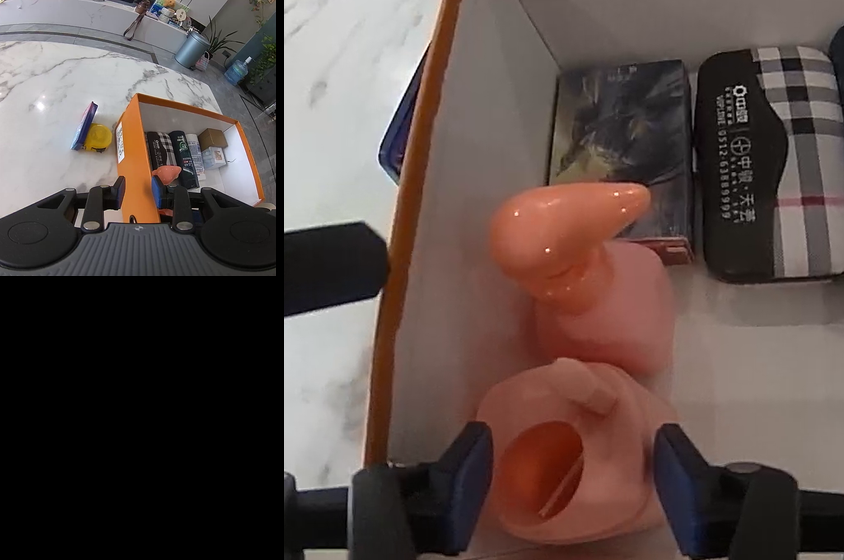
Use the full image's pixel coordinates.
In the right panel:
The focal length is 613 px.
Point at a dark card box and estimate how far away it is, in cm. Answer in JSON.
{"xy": [621, 142], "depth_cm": 22.5}
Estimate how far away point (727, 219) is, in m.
0.21
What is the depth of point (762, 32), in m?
0.22
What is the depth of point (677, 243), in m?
0.21
